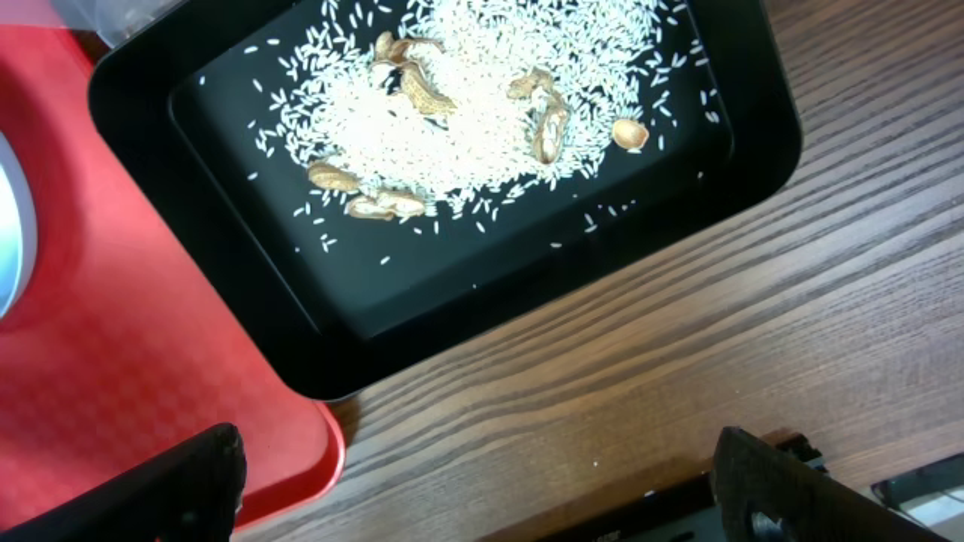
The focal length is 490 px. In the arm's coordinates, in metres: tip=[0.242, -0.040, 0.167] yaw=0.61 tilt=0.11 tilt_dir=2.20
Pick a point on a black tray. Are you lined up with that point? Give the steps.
Black tray: pixel (347, 316)
Going straight down, the gripper lands at: (479, 234)
Offset right in the picture ≈ -0.075 m
Offset up in the picture ≈ -0.050 m
Picture right, in the arm's axes = (cos(yaw), sin(yaw)) = (cos(0.61), sin(0.61)) = (0.820, 0.573)
Picture up, in the arm's axes = (-sin(yaw), cos(yaw)) = (-0.573, 0.820)
Move = offset right · picture right + offset up · picture up = -0.075 · (0.820, 0.573) + (-0.050) · (-0.573, 0.820) = (-0.033, -0.084) m
Target = tip + move = (0.242, -0.040) + (-0.033, -0.084) = (0.209, -0.124) m
Distance to move = √((-0.033)² + (-0.084)²) = 0.090 m
Lined up (within 0.02 m)? 0.090 ≥ 0.02, so no
